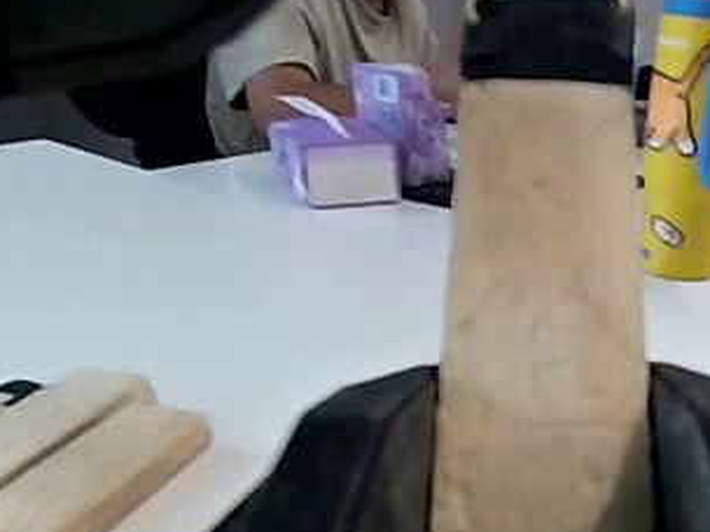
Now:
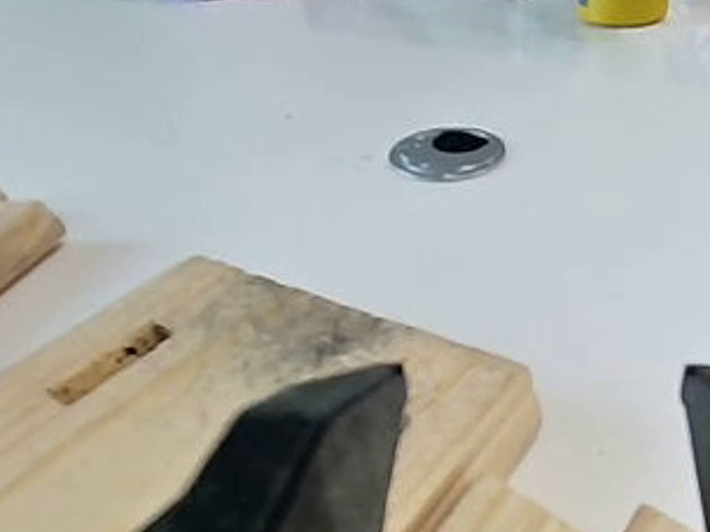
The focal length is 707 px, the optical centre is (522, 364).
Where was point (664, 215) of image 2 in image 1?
out of view
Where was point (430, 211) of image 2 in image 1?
hidden
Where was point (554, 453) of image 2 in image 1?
out of view
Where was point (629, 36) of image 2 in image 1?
[684, 288]
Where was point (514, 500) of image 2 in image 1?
out of view
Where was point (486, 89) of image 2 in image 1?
hidden
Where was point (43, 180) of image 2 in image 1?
[182, 376]
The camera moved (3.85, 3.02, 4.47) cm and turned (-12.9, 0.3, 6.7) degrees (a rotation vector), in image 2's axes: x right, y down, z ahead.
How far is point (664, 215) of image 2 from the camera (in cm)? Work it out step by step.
Match in image 1: out of view, so can't triangulate
Estimated depth ≈ 30.6 cm
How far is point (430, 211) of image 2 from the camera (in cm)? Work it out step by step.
Match in image 1: hidden, so can't triangulate
Estimated depth ≈ 31.6 cm
